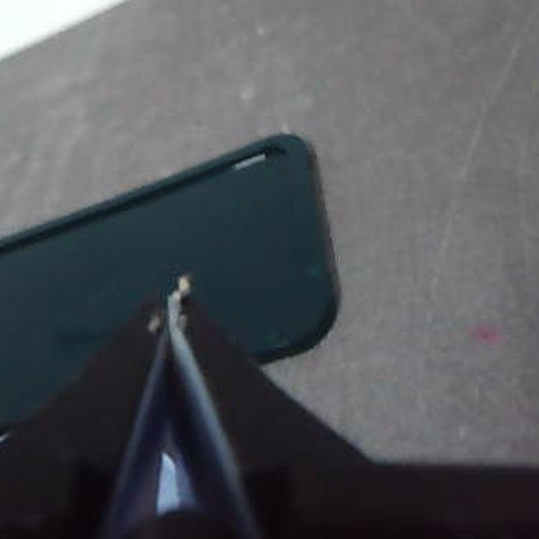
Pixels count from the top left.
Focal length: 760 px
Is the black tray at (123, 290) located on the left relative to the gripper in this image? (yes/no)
Yes
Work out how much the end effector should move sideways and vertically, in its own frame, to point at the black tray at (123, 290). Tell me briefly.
Move 2.6 cm to the left and 15.2 cm down.
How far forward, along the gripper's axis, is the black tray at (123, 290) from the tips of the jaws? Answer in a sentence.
Along the tool axis, the black tray at (123, 290) sits beyond the tool tip by 27.7 cm.
